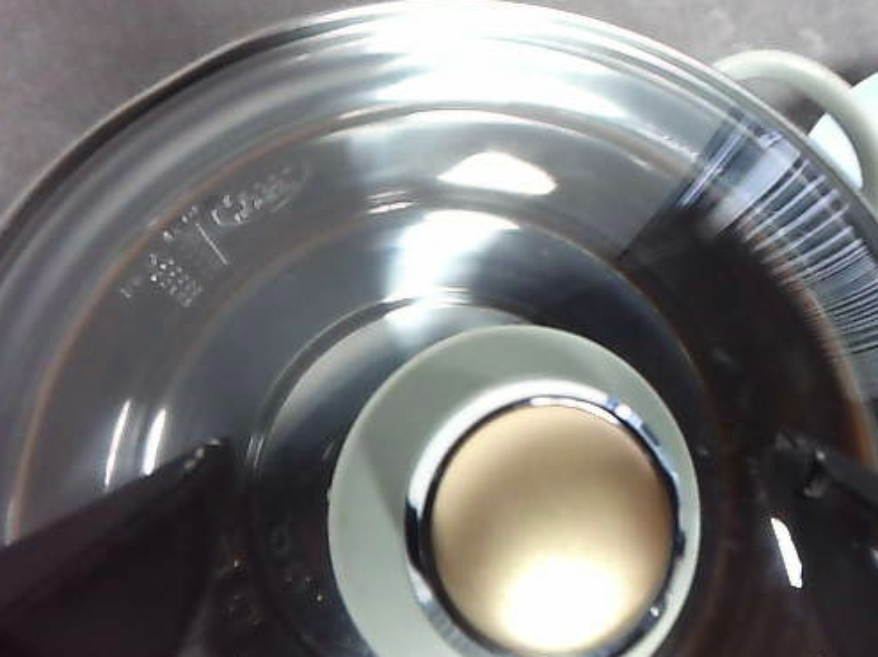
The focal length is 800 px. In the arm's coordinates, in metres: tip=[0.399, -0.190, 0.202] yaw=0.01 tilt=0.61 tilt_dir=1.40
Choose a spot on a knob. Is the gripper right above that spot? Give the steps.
Knob: at (544, 521)
Spot straight below the gripper: (503, 458)
Error right in the picture ≈ 0.001 m
Error up in the picture ≈ -0.009 m
Picture right, in the arm's axes = (cos(yaw), sin(yaw)) = (cos(0.01), sin(0.01)) = (1.000, 0.010)
Picture up, in the arm's axes = (-sin(yaw), cos(yaw)) = (-0.010, 1.000)
Move = error right × picture right + error up × picture up = 0.001 × (1.000, 0.010) + (-0.009) × (-0.010, 1.000) = (0.001, -0.009) m
New position = tip + move = (0.399, -0.190) + (0.001, -0.009) = (0.400, -0.199) m
Distance to move = √(0.001² + (-0.009)²) = 0.009 m
Lined up (within 0.02 m)? 0.009 < 0.02, so yes
